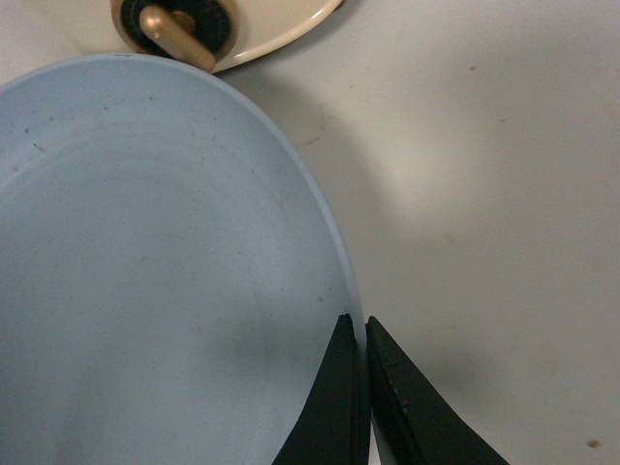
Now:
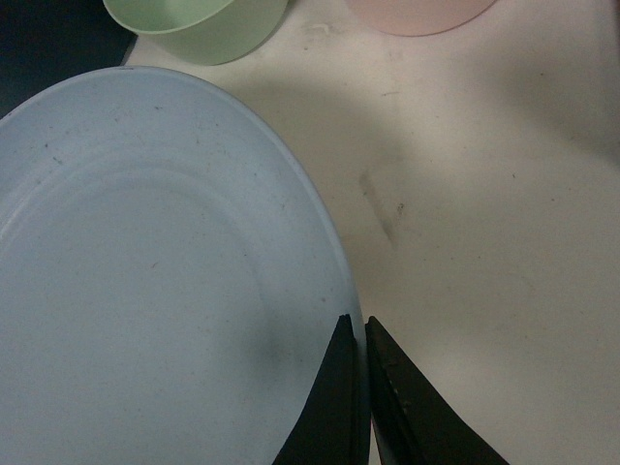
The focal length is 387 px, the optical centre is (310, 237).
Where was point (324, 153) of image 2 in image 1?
out of view
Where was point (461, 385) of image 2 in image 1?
out of view
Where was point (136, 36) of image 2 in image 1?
out of view
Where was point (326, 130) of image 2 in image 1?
out of view
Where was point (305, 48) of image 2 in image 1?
out of view
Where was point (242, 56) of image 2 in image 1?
out of view
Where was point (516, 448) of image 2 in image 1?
out of view
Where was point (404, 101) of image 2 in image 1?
out of view
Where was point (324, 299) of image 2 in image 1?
moved
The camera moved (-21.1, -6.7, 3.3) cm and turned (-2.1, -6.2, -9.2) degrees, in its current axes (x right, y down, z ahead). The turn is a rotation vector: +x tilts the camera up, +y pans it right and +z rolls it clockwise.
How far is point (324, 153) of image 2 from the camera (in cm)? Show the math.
Match in image 1: out of view, so can't triangulate
Depth by eye ~ 20.9 cm
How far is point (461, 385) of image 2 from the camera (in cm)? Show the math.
Match in image 1: out of view, so can't triangulate
Depth by eye ~ 16.4 cm
